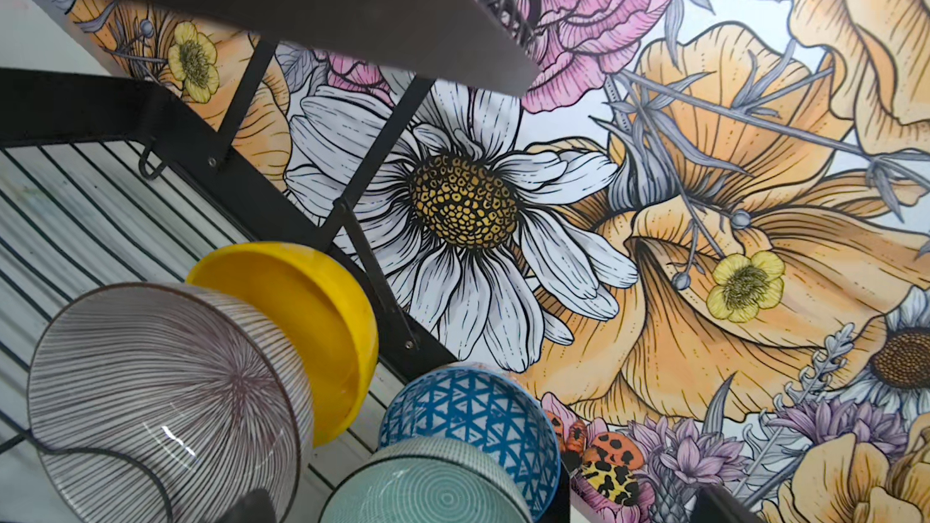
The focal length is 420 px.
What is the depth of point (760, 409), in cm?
39.0
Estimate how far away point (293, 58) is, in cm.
38.1
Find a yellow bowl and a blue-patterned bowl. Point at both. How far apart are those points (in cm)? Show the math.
Yellow bowl: at (289, 280), depth ≈ 22.0 cm
Blue-patterned bowl: at (461, 402), depth ≈ 26.0 cm
Offset across the image ≈ 11.3 cm
Depth offset = 26.0 − 22.0 = 4.0 cm
Straight-line distance = √(offset across the image² + depth offset²) = √(11.3² + 4.0²) = 12.0 cm
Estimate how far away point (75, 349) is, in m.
0.17
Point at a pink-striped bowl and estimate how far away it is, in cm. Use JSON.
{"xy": [167, 377], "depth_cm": 19.8}
